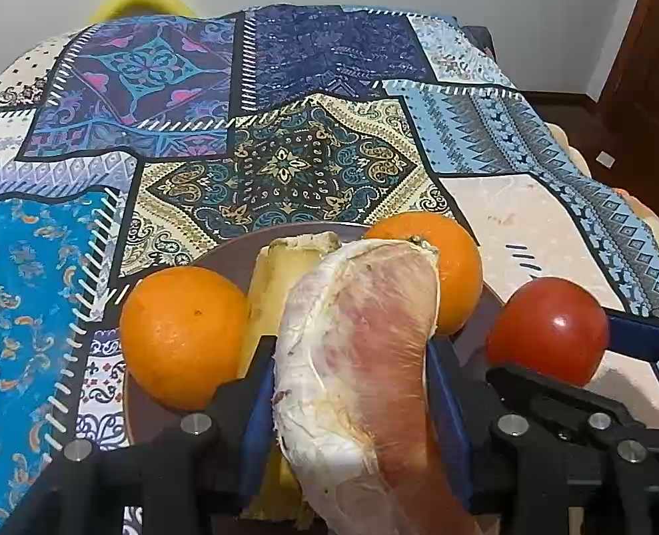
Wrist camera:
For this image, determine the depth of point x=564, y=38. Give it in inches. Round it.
56 inches
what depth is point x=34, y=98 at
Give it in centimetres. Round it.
29 centimetres
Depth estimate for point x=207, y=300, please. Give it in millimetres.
159 millimetres
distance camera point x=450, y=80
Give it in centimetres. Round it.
40 centimetres
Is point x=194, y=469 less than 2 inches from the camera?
no
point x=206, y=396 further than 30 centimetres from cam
no
